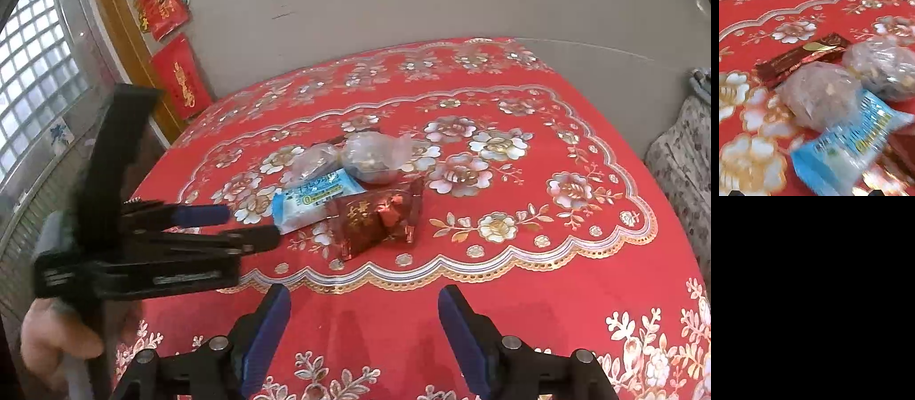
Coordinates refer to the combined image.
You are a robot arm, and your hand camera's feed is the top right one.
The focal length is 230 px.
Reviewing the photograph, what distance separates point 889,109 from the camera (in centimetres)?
15.1

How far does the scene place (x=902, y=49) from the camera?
0.549 feet

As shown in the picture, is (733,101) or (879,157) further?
(733,101)

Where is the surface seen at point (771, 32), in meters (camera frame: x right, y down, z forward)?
(-0.049, -0.073, 0.242)

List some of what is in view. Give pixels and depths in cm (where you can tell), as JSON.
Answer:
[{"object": "light blue packet", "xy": [847, 147], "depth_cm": 13.2}, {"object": "brown bar", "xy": [806, 58]}]

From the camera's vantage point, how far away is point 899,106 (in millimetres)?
178

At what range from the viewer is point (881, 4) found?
0.287 metres

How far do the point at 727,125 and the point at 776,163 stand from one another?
5.2 centimetres

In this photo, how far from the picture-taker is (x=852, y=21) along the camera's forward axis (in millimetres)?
256

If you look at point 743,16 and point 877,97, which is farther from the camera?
point 743,16

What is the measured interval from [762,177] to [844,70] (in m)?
0.091

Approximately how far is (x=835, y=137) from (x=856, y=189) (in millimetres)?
38

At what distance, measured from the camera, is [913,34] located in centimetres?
24.3

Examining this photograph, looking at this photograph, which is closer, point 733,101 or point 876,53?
point 876,53

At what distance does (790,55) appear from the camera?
20.4cm

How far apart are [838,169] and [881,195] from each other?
0.101 ft

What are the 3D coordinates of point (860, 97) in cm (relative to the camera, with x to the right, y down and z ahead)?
(2.8, -0.1, 14.8)

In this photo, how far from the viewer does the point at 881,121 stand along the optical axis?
145 mm
